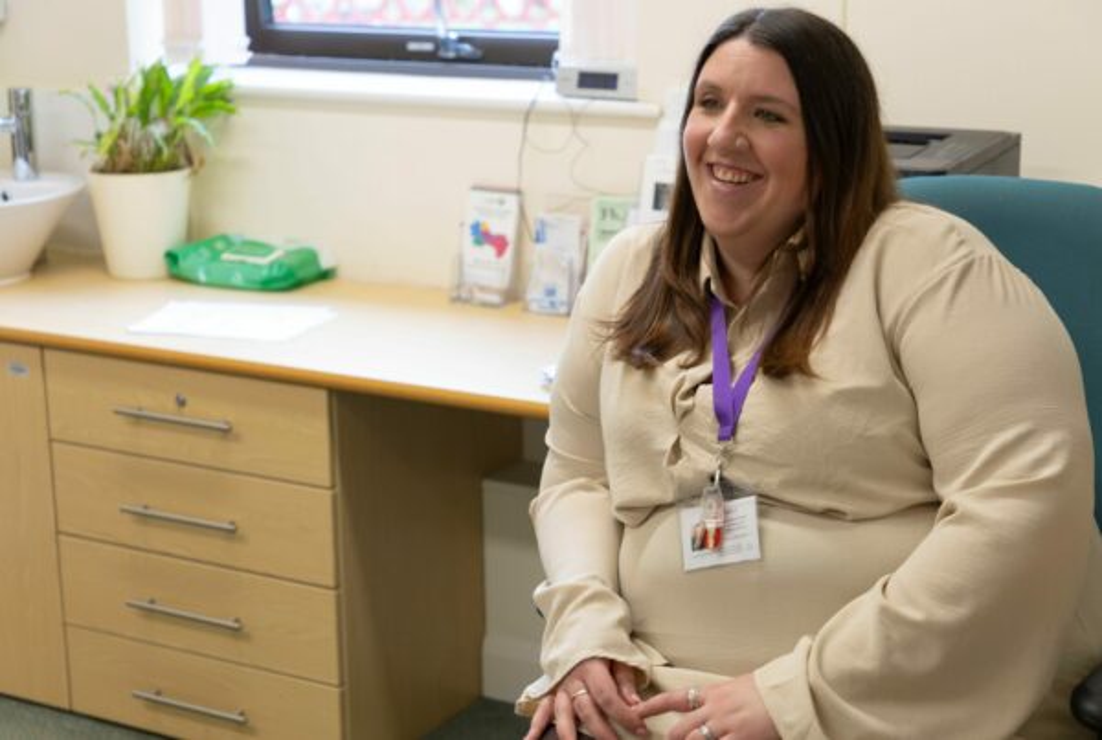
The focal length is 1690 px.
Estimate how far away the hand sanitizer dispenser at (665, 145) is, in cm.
278.1
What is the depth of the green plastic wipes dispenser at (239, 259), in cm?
314.1
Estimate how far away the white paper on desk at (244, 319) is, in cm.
287.9
